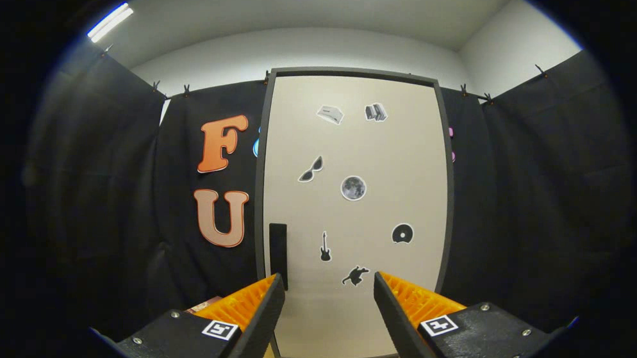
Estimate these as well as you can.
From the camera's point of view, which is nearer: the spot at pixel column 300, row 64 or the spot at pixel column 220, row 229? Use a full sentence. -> Between the spot at pixel column 300, row 64 and the spot at pixel column 220, row 229, the one closer to the camera is the spot at pixel column 220, row 229.
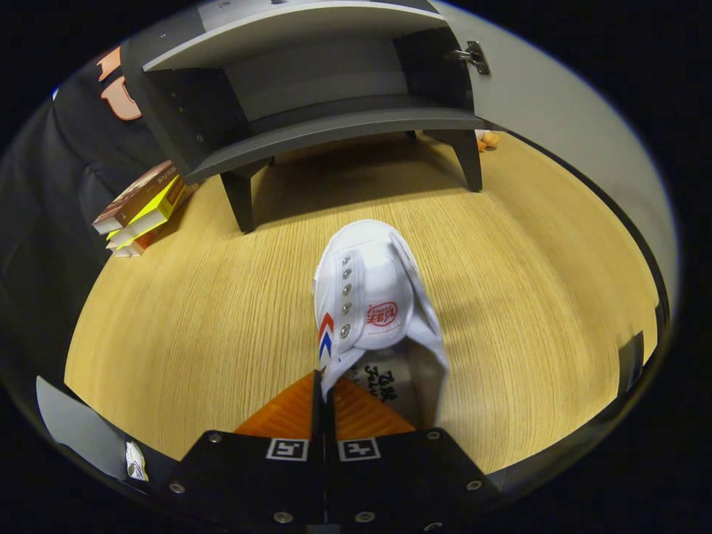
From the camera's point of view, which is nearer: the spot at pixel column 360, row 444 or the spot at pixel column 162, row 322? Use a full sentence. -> Between the spot at pixel column 360, row 444 and the spot at pixel column 162, row 322, the one closer to the camera is the spot at pixel column 360, row 444.
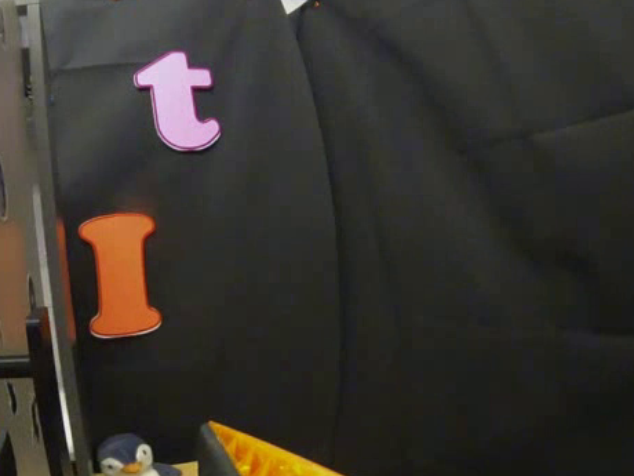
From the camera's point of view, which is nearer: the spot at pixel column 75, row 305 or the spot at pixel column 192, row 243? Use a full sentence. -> Between the spot at pixel column 75, row 305 and the spot at pixel column 192, row 243, the one closer to the camera is the spot at pixel column 75, row 305.
